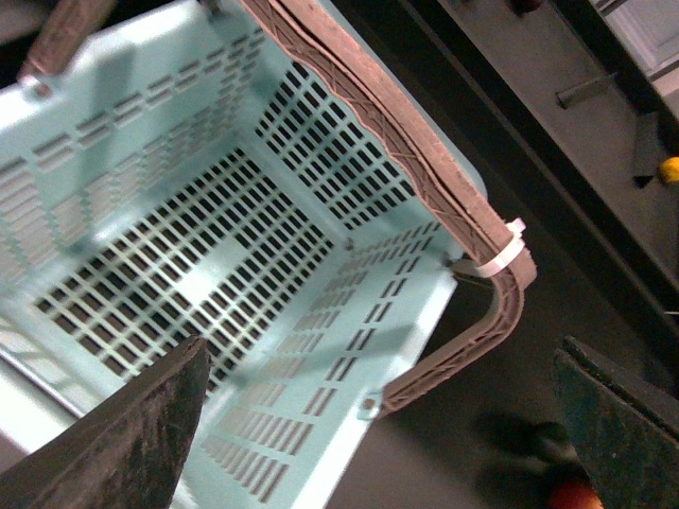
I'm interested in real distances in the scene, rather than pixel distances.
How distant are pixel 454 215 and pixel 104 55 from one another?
219 millimetres

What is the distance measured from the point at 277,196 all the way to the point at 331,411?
0.296 metres

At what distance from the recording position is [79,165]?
29.6 cm

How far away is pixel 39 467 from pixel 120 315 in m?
0.366

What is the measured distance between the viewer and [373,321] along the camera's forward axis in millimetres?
354

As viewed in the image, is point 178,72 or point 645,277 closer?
point 178,72

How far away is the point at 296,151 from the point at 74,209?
242 millimetres

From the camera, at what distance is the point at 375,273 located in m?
0.437

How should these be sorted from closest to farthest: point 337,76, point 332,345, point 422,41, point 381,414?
1. point 337,76
2. point 381,414
3. point 332,345
4. point 422,41

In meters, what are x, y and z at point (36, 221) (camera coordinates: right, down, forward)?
(-0.219, -0.028, 0.304)

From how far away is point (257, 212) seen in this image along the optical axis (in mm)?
494

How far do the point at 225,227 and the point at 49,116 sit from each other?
0.808ft

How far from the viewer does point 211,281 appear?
0.444 metres

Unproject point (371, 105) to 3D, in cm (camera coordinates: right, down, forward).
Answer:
(1.6, -7.3, 20.2)

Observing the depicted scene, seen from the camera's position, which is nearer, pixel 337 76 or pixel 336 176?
pixel 337 76

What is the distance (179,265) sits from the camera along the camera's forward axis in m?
0.438

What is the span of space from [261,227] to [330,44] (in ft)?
1.040

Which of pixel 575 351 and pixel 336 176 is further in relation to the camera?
pixel 336 176

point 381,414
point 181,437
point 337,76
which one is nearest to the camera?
point 181,437

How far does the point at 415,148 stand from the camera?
0.675 feet

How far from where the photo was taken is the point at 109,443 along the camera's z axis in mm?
67

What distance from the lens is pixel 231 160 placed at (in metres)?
0.503

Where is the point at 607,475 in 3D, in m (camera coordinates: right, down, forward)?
(0.053, 0.043, 0.083)
